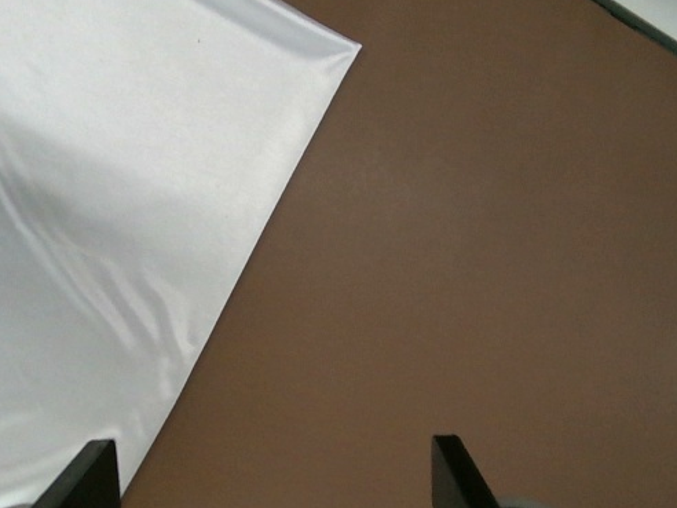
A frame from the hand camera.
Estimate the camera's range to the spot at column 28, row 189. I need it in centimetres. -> 53.0
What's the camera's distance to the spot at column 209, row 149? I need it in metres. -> 0.553
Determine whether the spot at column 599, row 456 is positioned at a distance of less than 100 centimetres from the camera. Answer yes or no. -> yes
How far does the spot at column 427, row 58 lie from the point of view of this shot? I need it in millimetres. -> 577
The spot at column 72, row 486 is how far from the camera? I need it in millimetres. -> 118
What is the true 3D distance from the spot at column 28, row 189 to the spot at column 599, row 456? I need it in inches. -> 28.6
